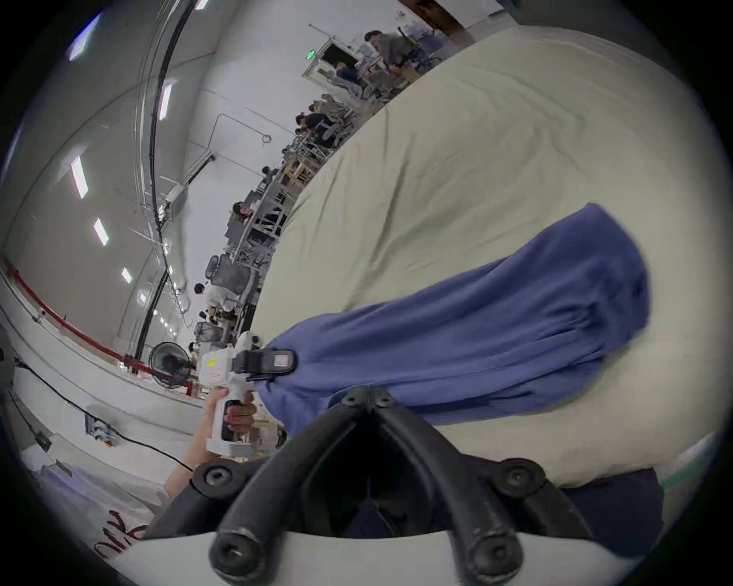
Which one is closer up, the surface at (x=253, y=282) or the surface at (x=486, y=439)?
The surface at (x=486, y=439)
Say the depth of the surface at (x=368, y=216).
50.0 centimeters
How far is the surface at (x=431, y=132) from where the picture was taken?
42.9 centimeters
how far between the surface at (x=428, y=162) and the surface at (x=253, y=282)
294.7 centimeters
